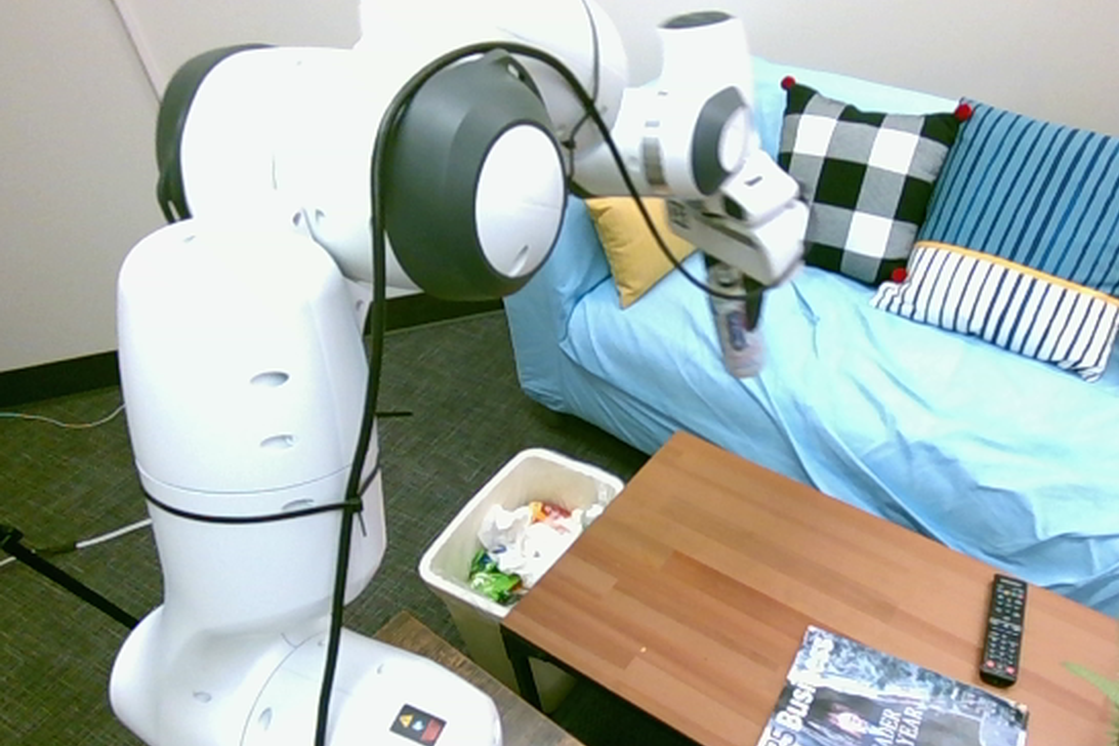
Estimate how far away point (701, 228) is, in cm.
91.0
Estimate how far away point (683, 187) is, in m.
0.730
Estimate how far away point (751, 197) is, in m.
0.802
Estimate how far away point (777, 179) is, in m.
0.814
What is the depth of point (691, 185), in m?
0.725
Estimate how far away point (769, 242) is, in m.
0.820
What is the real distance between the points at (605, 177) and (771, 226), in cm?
18.2
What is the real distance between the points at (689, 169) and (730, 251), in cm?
18.8
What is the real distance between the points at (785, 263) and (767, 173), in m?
0.092
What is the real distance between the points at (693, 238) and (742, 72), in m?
0.212
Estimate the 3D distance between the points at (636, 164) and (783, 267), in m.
0.204
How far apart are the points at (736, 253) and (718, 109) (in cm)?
20.1
